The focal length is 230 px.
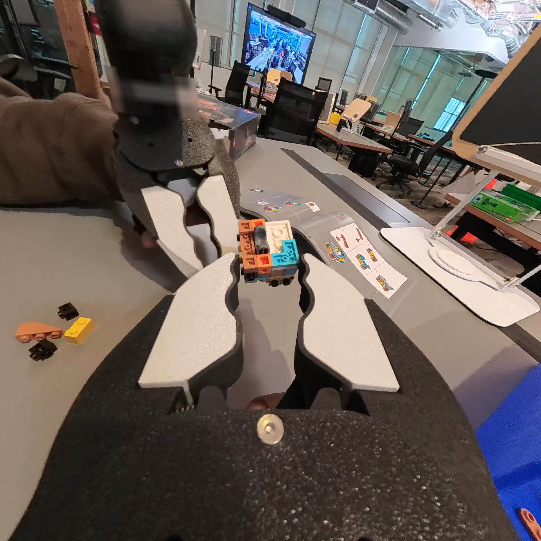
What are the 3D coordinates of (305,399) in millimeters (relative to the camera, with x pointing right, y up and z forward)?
(26, -96, 169)

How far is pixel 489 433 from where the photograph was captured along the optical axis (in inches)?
6.60

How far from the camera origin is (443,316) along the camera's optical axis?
11.18 inches

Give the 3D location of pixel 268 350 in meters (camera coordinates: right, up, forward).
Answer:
(-0.002, -0.068, 0.194)

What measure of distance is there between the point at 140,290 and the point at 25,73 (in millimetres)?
460

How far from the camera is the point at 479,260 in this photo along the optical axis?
0.441 metres

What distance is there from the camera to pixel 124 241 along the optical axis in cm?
25.0

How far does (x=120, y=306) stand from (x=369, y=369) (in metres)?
0.199

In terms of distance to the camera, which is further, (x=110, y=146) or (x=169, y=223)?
(x=110, y=146)

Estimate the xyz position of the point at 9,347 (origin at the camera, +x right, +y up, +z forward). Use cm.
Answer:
(-17.3, -5.1, 15.1)

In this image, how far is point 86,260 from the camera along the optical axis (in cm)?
21.8

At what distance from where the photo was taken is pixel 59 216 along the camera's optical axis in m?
0.254

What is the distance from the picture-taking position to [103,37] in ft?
0.347

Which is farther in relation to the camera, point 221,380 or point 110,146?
point 110,146

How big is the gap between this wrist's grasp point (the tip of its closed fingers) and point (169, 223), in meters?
0.091

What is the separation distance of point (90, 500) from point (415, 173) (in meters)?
4.374

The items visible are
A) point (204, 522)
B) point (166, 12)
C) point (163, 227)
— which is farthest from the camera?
point (163, 227)

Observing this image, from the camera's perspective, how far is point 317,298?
94 mm

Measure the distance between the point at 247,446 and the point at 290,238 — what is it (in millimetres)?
107

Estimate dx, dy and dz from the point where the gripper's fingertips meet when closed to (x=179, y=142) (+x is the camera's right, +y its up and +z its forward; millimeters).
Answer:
(-73, 95, 39)

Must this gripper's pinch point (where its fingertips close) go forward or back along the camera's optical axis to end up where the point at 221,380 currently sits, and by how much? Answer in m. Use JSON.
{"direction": "back", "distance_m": 0.073}

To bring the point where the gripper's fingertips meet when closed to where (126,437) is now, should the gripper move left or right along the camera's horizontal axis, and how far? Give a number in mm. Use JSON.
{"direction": "left", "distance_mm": 32}

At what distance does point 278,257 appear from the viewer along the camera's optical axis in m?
0.131

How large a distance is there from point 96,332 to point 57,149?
0.625 ft

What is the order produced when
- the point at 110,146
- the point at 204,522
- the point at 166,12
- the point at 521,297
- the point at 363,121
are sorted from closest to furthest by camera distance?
the point at 204,522, the point at 166,12, the point at 110,146, the point at 521,297, the point at 363,121

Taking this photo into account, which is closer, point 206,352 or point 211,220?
point 206,352

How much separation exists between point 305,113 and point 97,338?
2452 mm
